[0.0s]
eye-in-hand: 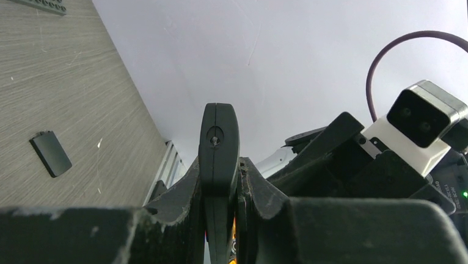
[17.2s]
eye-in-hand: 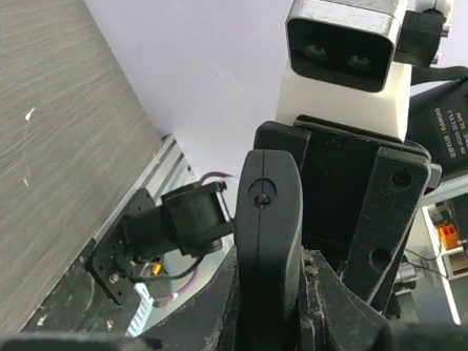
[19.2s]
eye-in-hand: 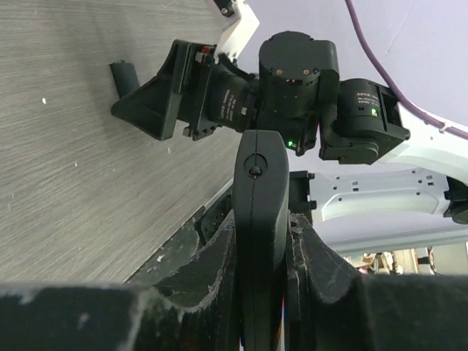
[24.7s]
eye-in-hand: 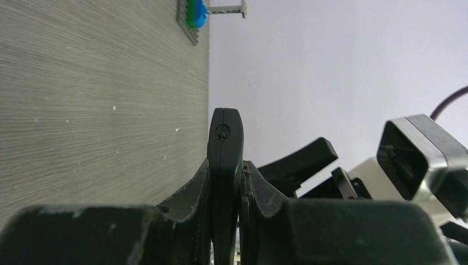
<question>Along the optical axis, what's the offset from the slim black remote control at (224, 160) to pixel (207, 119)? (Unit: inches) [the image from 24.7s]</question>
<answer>29.3 inches.</answer>
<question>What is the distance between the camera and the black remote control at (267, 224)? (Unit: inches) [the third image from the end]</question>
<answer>3.5 inches.</answer>
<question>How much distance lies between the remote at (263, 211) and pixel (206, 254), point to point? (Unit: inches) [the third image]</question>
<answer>0.7 inches.</answer>
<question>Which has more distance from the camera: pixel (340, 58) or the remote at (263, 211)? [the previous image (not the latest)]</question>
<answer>Pixel (340, 58).</answer>
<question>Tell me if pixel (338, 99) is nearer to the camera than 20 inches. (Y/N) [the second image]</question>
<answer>Y.</answer>
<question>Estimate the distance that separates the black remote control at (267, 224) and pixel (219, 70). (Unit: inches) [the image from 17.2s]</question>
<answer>29.4 inches.</answer>
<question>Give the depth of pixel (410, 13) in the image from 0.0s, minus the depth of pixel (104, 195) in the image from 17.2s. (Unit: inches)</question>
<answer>4.1 inches.</answer>
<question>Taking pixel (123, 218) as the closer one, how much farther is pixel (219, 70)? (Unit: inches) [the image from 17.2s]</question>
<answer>7.6 inches.</answer>
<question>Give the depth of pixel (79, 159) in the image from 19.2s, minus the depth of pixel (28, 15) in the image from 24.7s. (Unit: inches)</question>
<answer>6.7 inches.</answer>
